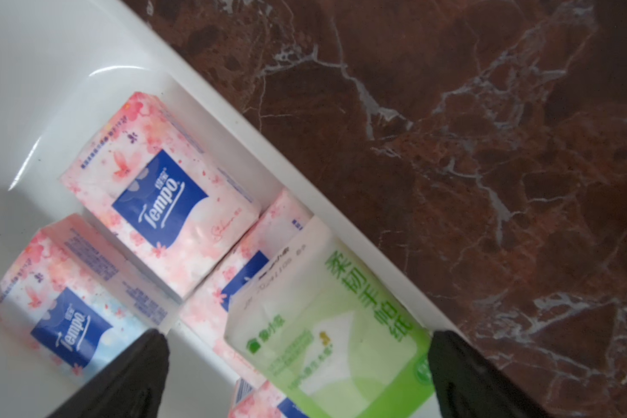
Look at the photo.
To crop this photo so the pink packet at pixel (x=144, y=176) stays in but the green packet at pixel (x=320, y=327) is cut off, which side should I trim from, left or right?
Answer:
right
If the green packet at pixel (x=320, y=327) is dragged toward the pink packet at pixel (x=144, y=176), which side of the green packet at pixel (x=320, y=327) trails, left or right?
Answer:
right
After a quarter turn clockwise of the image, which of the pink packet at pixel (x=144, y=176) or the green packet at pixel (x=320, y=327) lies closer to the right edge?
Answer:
the pink packet
